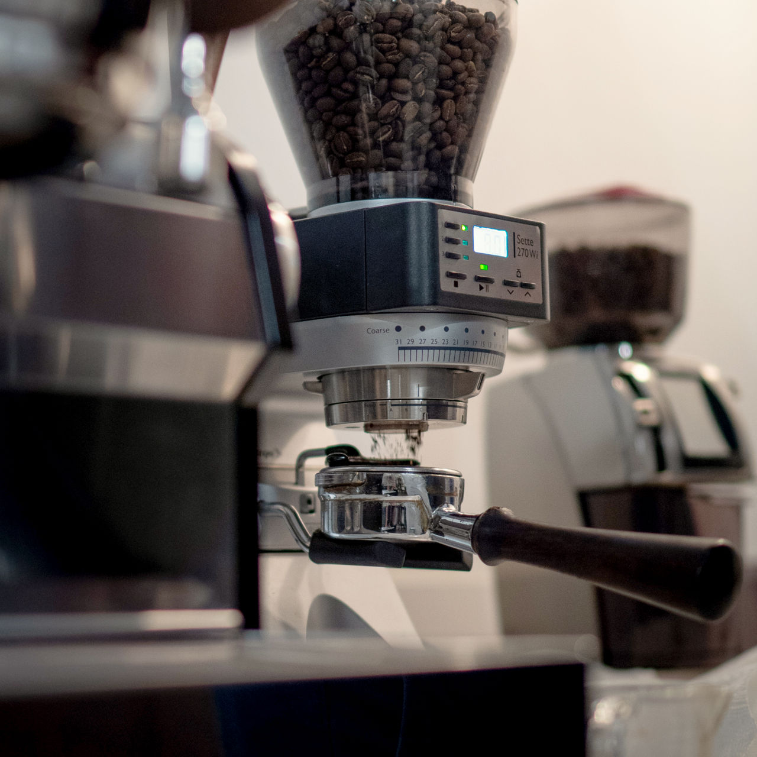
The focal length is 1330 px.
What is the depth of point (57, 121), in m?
0.497
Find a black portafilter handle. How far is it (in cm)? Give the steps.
Position in the image: (621, 562)
Edge pixels: (473, 532), (738, 584)
Size in pixels = sqrt((738 - 473)^2 + (584 - 532)^2) = 270 px
True size ≈ 11.3 cm
Distance = focal length * true size / size in pixels = 1330 * 11.3 / 270 = 55.7 cm
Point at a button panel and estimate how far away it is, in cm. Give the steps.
Position in the image: (489, 256)
Edge pixels: (438, 233), (541, 278)
Size in pixels = sqrt((541 - 438)^2 + (278 - 233)^2) = 112 px
True size ≈ 5.8 cm
Distance = focal length * true size / size in pixels = 1330 * 5.8 / 112 = 68.9 cm
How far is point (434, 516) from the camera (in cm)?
67.2
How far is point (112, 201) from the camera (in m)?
0.553
